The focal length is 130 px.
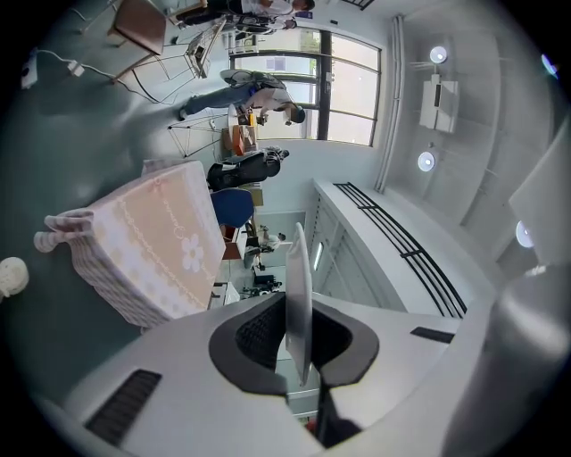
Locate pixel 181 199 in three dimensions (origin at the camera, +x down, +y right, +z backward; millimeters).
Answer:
(-104, -415, -449)

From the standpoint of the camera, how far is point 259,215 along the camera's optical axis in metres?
4.46

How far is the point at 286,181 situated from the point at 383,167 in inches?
121.20

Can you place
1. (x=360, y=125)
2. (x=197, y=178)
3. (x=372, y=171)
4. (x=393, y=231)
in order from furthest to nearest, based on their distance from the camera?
(x=372, y=171) → (x=360, y=125) → (x=393, y=231) → (x=197, y=178)

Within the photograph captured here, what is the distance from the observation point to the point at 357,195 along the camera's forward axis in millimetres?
3395

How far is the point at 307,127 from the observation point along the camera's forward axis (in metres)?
3.24

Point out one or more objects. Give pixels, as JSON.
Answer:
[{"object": "plate", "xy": [297, 267]}, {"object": "table", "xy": [157, 246]}]

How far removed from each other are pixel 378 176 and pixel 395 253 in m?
3.28

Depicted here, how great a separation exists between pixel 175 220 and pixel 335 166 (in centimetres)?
417.2

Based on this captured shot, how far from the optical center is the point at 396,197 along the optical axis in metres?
3.32

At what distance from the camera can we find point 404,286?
1205 millimetres

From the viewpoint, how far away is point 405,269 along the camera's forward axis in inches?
54.98

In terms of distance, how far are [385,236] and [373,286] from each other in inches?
32.69

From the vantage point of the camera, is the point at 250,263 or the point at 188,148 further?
the point at 250,263

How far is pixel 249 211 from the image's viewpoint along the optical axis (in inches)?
54.68

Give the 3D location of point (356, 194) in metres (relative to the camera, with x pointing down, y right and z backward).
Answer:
(-0.892, 1.970, -3.485)

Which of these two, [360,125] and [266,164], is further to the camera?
[360,125]

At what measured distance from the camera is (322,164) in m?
3.65
